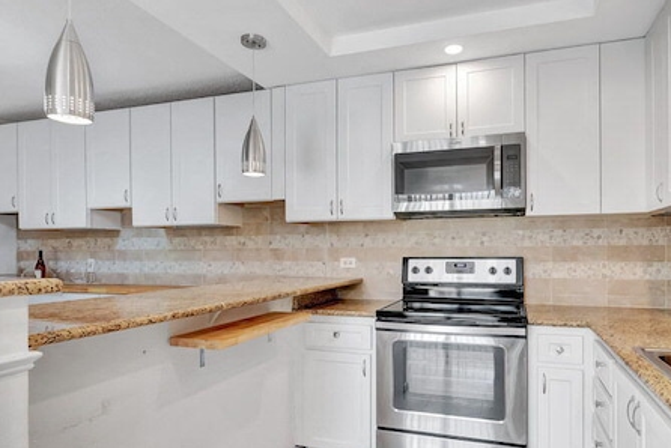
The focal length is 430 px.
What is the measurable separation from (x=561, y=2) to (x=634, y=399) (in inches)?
71.0

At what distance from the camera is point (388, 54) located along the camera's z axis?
2427 millimetres

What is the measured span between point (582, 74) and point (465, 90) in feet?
2.02

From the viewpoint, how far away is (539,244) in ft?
8.33

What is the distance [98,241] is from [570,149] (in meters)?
3.83

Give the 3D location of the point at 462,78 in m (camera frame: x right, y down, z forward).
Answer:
(0.74, -0.82, 2.46)

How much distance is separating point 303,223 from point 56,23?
1701 mm

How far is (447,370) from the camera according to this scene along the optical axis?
6.91 feet

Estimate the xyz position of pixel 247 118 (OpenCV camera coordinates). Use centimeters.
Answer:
(-57, -70, 306)

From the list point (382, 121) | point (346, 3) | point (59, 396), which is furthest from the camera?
point (382, 121)

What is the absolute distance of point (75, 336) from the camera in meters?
1.11

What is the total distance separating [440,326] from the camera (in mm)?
2100

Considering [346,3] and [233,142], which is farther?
[233,142]

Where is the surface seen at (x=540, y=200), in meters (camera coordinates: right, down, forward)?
(1.13, -0.13, 2.27)

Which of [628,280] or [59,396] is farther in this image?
[628,280]

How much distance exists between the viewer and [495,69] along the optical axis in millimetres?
2388

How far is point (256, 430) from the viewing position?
2.12 m

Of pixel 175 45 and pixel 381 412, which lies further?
pixel 175 45

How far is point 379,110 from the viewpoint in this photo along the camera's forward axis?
2665mm

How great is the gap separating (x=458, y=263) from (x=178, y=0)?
192cm

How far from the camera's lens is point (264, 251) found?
133 inches

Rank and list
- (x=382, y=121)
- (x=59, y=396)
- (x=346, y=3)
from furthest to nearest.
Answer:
(x=382, y=121) > (x=346, y=3) > (x=59, y=396)

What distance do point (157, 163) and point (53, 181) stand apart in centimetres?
103
